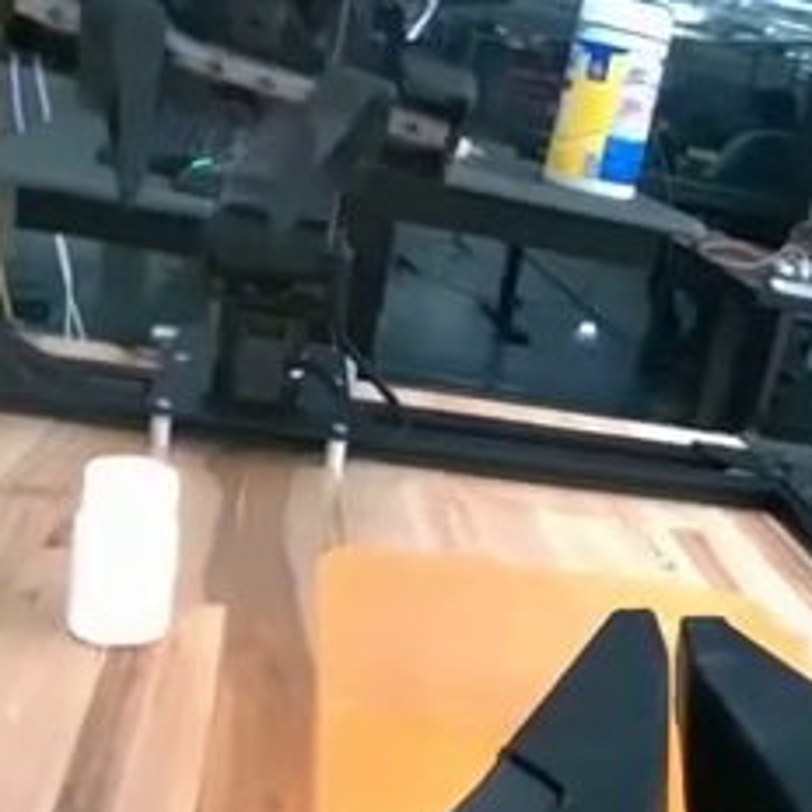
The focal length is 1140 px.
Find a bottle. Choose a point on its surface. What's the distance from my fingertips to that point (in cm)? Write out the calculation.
Where the fingertips would meet: at (688, 654), depth ≈ 10.9 cm
Bottle: at (131, 491), depth ≈ 46.3 cm
Ahead = object depth - fingertip depth = 46.3 - 10.9 = 35.4 cm
Right of the fingertips ≈ -19.3 cm
Down from the fingertips ≈ -0.6 cm
Straight-line distance = √(ahead² + right² + down²) = √(35.4² + (-19.3)² + (-0.6)²) = 40.3 cm
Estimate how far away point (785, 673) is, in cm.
9.0
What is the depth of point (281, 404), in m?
0.729
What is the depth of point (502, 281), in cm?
334.4
